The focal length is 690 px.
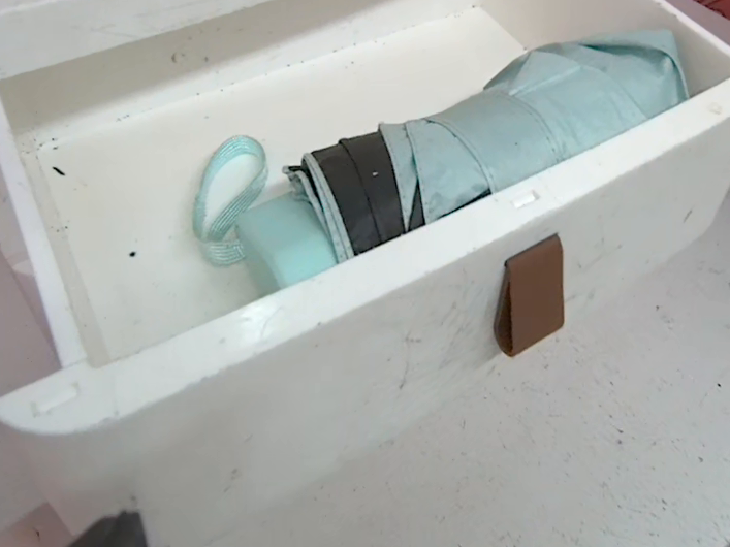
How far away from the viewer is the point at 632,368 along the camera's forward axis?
16.29 inches

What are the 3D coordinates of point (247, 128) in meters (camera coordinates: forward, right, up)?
(0.307, -0.049, 0.060)

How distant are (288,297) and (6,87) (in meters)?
0.168

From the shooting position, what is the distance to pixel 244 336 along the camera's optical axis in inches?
6.65

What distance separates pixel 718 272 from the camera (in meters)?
0.456

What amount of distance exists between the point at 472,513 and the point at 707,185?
202 mm

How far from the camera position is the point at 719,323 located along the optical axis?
43.1 centimetres

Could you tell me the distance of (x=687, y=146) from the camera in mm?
216

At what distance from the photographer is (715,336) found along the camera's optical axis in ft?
1.389

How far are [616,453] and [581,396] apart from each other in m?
0.036

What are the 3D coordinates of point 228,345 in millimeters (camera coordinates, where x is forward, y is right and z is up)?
(168, -29, -14)

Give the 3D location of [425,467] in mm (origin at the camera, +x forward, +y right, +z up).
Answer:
(386, 36, -94)

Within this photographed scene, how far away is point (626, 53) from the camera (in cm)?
25.4

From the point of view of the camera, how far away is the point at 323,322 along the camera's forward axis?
17.3cm

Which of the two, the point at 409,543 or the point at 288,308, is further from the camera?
the point at 409,543

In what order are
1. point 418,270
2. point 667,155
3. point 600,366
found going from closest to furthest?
point 418,270
point 667,155
point 600,366

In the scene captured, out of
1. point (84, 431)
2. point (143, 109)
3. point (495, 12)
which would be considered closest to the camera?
point (84, 431)

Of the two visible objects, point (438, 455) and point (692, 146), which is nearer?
point (692, 146)

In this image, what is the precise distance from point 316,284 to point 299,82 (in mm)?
173

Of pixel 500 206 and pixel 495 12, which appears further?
pixel 495 12

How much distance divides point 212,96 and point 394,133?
0.388 feet

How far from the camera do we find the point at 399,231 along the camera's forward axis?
219 mm
